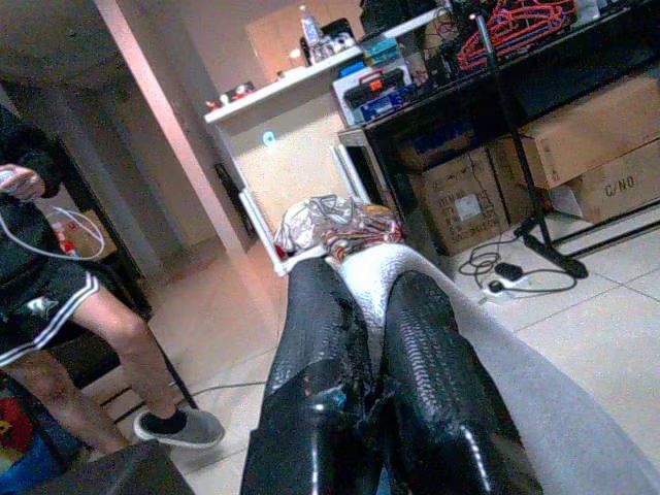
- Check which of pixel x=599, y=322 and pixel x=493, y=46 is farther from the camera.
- Pixel x=493, y=46.
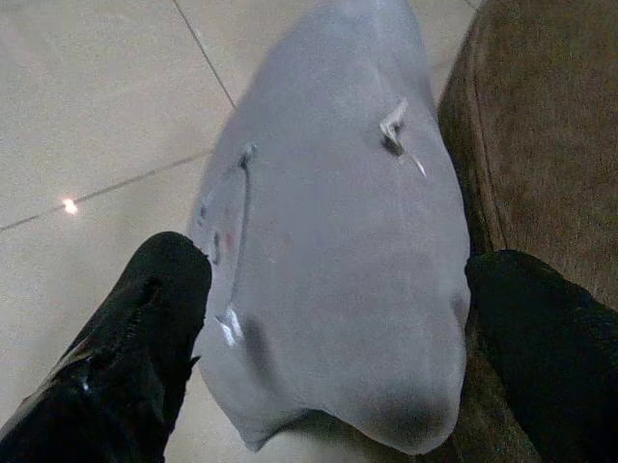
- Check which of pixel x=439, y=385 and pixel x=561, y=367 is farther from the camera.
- Pixel x=439, y=385.
